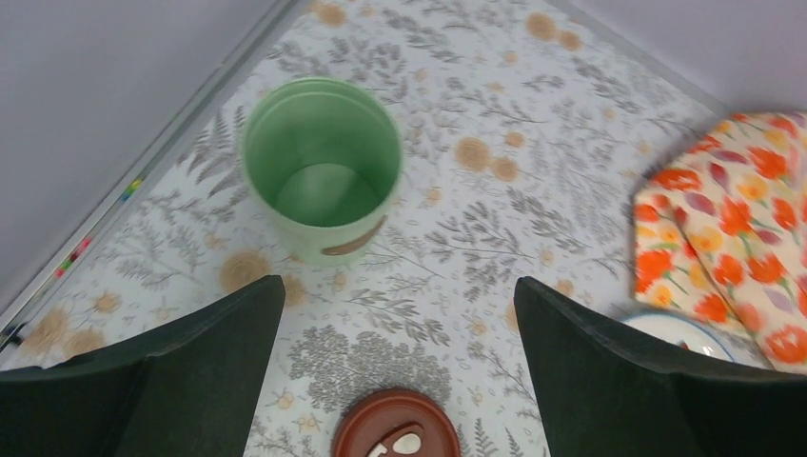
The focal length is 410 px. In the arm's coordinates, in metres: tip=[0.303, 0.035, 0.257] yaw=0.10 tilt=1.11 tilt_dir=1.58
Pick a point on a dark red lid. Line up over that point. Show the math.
Dark red lid: at (396, 413)
Where the gripper would land: (355, 312)
Gap right in the picture ~ 0.036 m
Gap up in the picture ~ -0.089 m
Picture right, in the arm's axes = (cos(yaw), sin(yaw)) = (cos(0.10), sin(0.10)) = (0.995, 0.100)
Picture up, in the arm's axes = (-sin(yaw), cos(yaw)) = (-0.100, 0.995)
Move = gap right * picture right + gap up * picture up = 0.036 * (0.995, 0.100) + (-0.089) * (-0.100, 0.995) = (0.045, -0.085) m
Target = tip + move = (0.303, 0.035) + (0.045, -0.085) = (0.348, -0.050) m
Length of the move = sqrt(0.045**2 + (-0.085)**2) = 0.096 m
Lined up before moving (within 0.02 m)? 0.096 >= 0.02, so no
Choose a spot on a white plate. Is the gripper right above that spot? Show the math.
White plate: at (674, 328)
Where the gripper would land: (355, 312)
Gap right in the picture ~ 0.334 m
Gap up in the picture ~ -0.016 m
Picture right, in the arm's axes = (cos(yaw), sin(yaw)) = (cos(0.10), sin(0.10)) = (0.995, 0.100)
Picture up, in the arm's axes = (-sin(yaw), cos(yaw)) = (-0.100, 0.995)
Move = gap right * picture right + gap up * picture up = 0.334 * (0.995, 0.100) + (-0.016) * (-0.100, 0.995) = (0.334, 0.017) m
Target = tip + move = (0.303, 0.035) + (0.334, 0.017) = (0.637, 0.052) m
Length of the move = sqrt(0.334**2 + 0.017**2) = 0.334 m
Lined up (within 0.02 m)? 0.334 >= 0.02, so no
